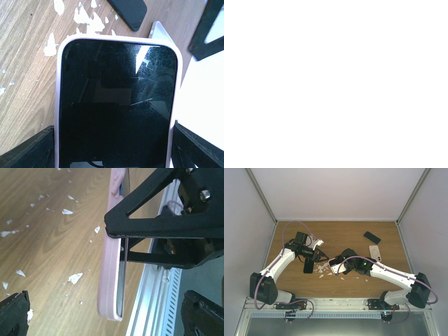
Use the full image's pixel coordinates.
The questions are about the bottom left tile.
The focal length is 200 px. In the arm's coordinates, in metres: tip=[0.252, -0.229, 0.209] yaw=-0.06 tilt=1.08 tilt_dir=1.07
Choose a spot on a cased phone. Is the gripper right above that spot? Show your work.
Cased phone: pixel (113, 241)
Spot straight below the gripper: (0, 323)
Offset right in the picture ≈ 0.018 m
Offset up in the picture ≈ 0.043 m
Picture right, in the arm's axes = (cos(yaw), sin(yaw)) = (cos(-0.06), sin(-0.06)) = (0.998, -0.060)
Picture up, in the arm's axes = (-sin(yaw), cos(yaw)) = (0.060, 0.998)
Move = offset right · picture right + offset up · picture up = 0.018 · (0.998, -0.060) + 0.043 · (0.060, 0.998) = (0.021, 0.042) m
Target = tip + move = (0.252, -0.229) + (0.021, 0.042) = (0.273, -0.187) m
Length of the move = √(0.021² + 0.042²) = 0.047 m
Lined up (within 0.02 m)? 0.047 ≥ 0.02, so no
